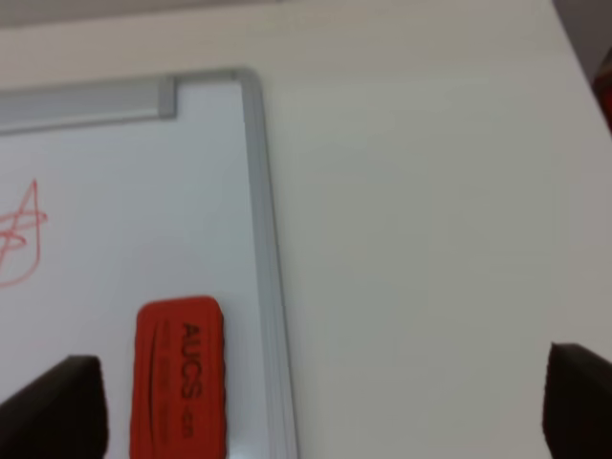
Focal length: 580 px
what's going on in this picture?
a small whiteboard with a grey frame lies on a pale surface, with a red block marked aucs and some red scribbles on it, and dark gripper tips show at the bottom corners.

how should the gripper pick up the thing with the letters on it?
close the fingers gently across its narrower sides and lift it straight up.

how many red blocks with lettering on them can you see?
just one

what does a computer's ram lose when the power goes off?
the data stored in it

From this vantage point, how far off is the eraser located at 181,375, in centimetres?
Roughly 36.1 centimetres from the viewpoint.

